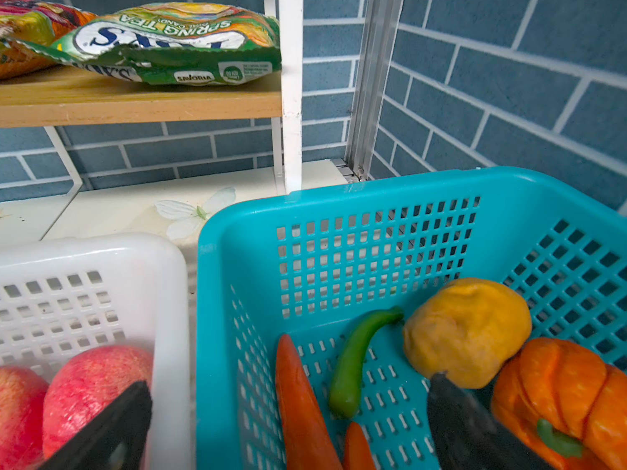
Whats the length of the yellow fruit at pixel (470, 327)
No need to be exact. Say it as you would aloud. Seventy-nine millimetres.
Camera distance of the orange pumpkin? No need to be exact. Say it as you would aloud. One hundred forty-nine millimetres.
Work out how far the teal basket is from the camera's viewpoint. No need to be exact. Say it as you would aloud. Two hundred nine millimetres.
